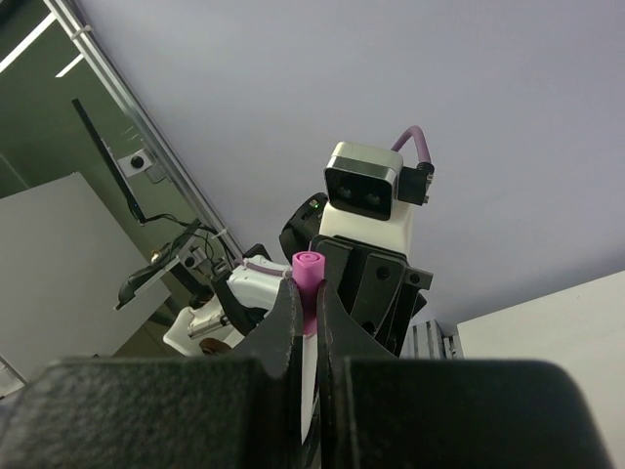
From the viewpoint of this shot, is point (585, 255) under 2 m away?

yes

Which one's nearer, point (274, 319) or point (448, 136)?

Between point (274, 319) and point (448, 136), the one that comes first in depth is point (274, 319).

Which is nearer to the camera, would you say: point (196, 153) or point (480, 71)?

Of point (196, 153) and point (480, 71), the lower depth value goes to point (480, 71).

Report the point-to-point distance between point (196, 153) and point (448, 136). A rough figure will do.

The estimated distance from point (448, 136) to point (196, 153) is 0.46 m.

I'd like the distance from the camera to point (20, 287). A rough figure will do.

Point (20, 287) appears at a camera distance of 1.84 m.

